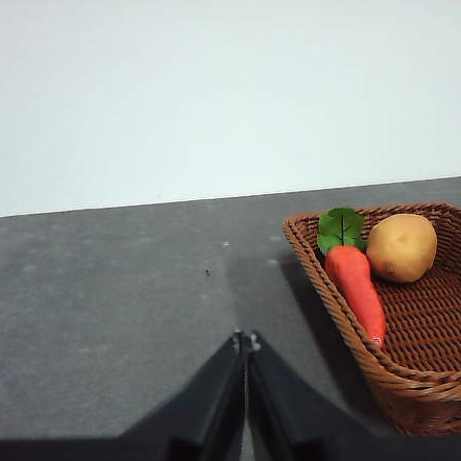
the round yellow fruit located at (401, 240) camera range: 440 mm
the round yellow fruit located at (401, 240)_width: 63 mm
